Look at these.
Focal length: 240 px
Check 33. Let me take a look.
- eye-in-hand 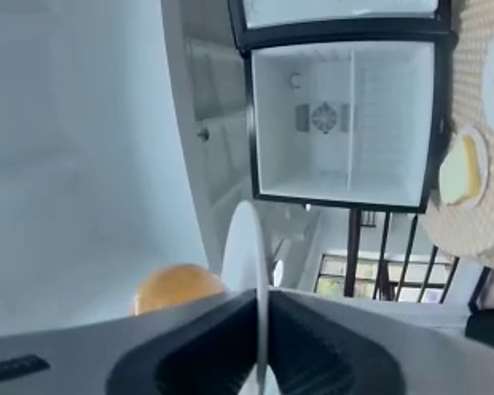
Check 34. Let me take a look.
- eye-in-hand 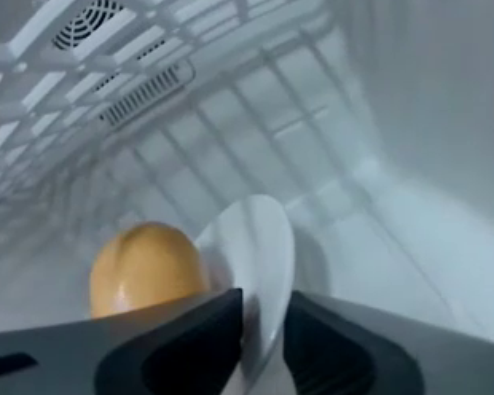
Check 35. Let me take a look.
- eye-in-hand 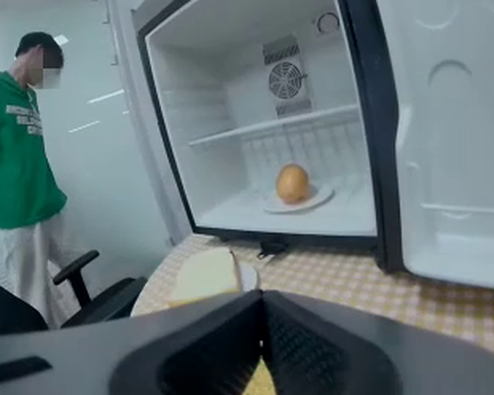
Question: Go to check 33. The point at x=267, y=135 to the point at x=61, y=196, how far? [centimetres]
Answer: 258 centimeters

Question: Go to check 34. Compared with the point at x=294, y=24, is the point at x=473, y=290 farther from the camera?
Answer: nope

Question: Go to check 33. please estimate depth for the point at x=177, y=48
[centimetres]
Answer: 151 centimeters

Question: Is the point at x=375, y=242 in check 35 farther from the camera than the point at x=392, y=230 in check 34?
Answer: yep

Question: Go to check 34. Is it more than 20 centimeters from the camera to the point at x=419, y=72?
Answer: nope

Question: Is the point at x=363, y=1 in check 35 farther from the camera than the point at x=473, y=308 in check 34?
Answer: yep

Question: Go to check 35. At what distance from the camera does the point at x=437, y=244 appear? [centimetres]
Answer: 20 centimeters

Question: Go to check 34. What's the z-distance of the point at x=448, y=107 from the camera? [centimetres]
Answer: 9 centimeters

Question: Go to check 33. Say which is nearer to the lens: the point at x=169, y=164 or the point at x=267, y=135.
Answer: the point at x=267, y=135

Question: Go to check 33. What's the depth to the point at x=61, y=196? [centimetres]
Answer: 224 centimeters

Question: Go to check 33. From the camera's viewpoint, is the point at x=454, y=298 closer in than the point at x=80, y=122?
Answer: yep

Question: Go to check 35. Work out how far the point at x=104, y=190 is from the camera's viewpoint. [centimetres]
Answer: 151 centimeters

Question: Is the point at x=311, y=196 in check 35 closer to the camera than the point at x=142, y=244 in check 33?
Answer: yep

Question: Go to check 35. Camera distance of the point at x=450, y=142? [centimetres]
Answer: 16 centimeters

